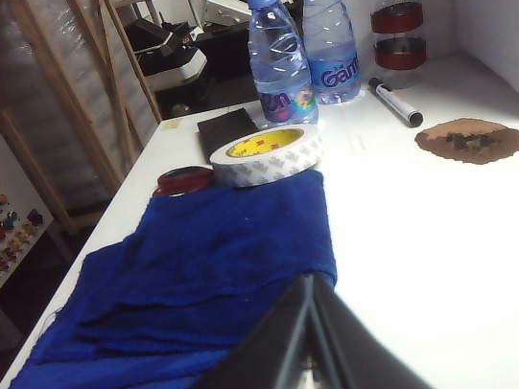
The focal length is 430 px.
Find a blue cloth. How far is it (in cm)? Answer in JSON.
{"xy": [168, 298], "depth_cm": 29.7}
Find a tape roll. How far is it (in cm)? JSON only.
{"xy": [268, 155], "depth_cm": 40.3}
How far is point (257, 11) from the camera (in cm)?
48.6
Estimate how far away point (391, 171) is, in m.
0.402
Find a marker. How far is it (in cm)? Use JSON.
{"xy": [412, 117], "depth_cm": 47.0}
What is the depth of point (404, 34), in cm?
55.8
